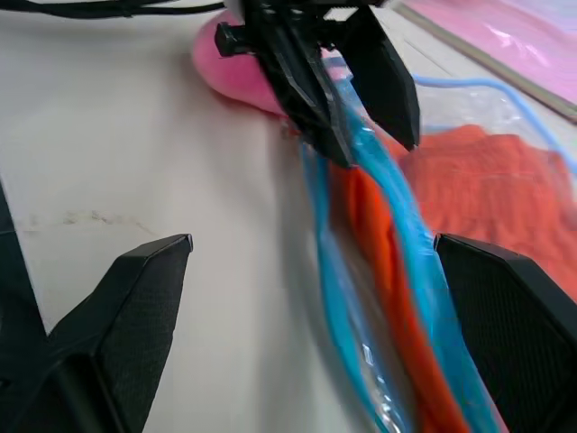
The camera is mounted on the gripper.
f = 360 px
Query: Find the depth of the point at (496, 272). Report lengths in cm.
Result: Roughly 7.5 cm.
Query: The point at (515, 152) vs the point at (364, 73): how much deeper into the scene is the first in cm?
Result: Roughly 7.9 cm.
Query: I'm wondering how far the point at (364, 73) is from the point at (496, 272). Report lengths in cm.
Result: Roughly 13.5 cm.
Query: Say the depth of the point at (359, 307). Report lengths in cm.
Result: Roughly 17.1 cm.
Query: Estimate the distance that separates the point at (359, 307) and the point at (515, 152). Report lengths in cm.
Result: Roughly 18.3 cm.
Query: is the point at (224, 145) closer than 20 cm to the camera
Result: No.
